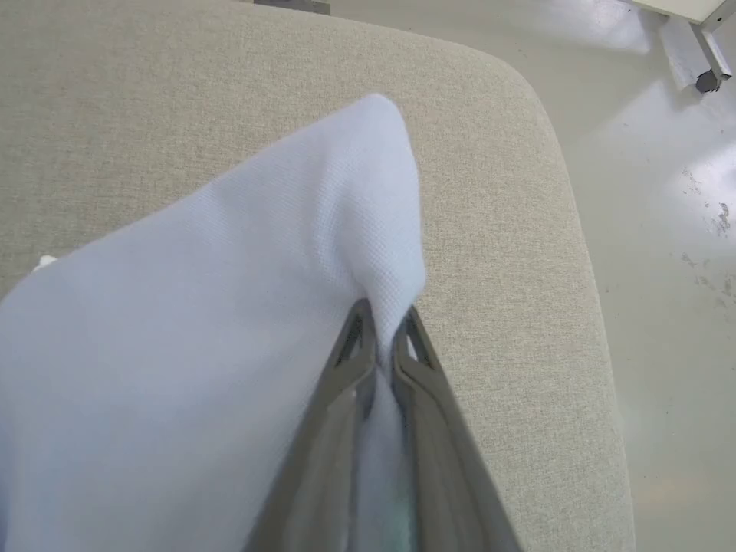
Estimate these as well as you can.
Quick check: how far is pixel (480,66) from the pale floor near (721,268) in cm? Format: JSON
=> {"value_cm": 88.0}
Depth of pixel (607,443) from the viewer in cm? Format: JSON
=> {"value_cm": 25.2}
does pixel (579,335) exceed 10 cm in distance from the camera
Format: JSON
=> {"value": true}
Quick sanity check: pixel (530,152) more than 20 cm out from the camera? Format: JSON
=> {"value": true}
Compute the norm of the vector from pixel (490,283) to pixel (437,154). Answer in cm. Format: JSON
=> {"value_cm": 10.3}
What's the length of the vector from pixel (530,152) to pixel (607,443) in cm? Format: JSON
=> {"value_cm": 22.9}
Give the depth of the pale floor near (721,268) relative to the camera. Answer in cm. Format: JSON
=> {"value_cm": 84.1}
